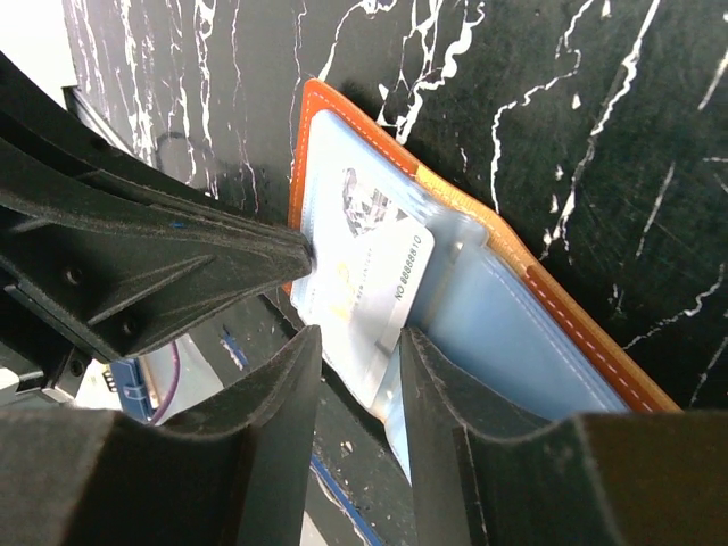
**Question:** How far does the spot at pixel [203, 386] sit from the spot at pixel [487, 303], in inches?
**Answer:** About 14.7 in

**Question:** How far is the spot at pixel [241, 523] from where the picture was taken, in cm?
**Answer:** About 6.1 cm

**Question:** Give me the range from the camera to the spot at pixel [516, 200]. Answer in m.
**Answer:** About 0.111 m

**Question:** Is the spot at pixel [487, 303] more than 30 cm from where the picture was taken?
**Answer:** No

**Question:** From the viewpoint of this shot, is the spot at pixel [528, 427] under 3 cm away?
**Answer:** No

